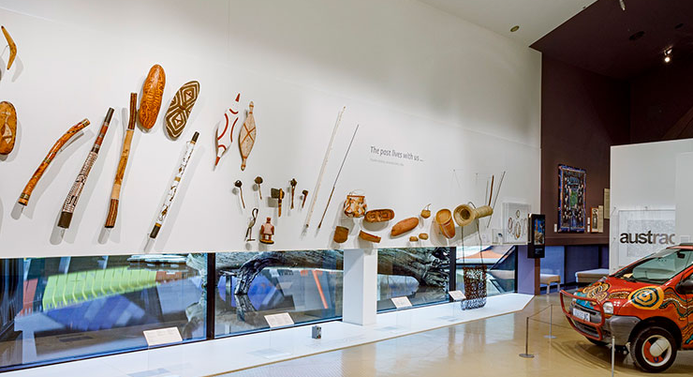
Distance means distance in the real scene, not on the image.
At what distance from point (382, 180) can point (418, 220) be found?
0.88 metres

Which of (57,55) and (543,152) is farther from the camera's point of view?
(543,152)

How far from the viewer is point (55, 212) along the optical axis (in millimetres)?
4743

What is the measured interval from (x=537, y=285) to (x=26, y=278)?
9099mm

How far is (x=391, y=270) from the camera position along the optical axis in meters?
8.85

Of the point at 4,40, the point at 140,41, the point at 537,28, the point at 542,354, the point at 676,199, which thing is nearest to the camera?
the point at 4,40

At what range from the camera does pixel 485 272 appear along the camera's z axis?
10176 millimetres

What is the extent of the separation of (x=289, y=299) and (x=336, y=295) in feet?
2.63

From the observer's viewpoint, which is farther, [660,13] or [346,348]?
[660,13]

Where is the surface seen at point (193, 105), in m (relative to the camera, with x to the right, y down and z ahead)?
(-1.46, -0.79, 5.55)

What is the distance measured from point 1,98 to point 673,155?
31.3 ft

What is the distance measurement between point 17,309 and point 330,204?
3.32m

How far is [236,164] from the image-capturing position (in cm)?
595

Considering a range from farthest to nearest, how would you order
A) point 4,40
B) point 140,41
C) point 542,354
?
point 542,354
point 140,41
point 4,40

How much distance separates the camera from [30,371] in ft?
16.2

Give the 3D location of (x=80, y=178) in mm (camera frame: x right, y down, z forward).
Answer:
(-2194, -84, 4815)

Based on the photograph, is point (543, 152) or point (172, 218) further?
point (543, 152)

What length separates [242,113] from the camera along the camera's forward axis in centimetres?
598

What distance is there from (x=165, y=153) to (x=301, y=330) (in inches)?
108

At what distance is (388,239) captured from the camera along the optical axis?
7.62 meters

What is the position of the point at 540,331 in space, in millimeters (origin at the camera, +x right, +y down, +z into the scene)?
(2560, 1875, 7693)

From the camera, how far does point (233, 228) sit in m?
5.90

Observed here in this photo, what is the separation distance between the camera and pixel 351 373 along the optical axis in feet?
17.5
